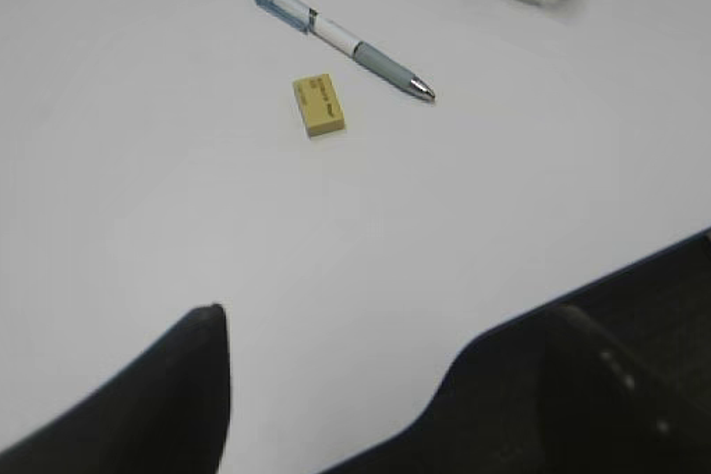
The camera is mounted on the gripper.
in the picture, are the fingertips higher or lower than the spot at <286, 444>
higher
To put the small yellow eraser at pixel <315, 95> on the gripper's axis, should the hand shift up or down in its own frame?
down
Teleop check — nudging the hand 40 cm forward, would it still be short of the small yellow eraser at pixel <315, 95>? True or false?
false
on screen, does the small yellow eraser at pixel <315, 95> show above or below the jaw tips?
above
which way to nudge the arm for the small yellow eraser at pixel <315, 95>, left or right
left
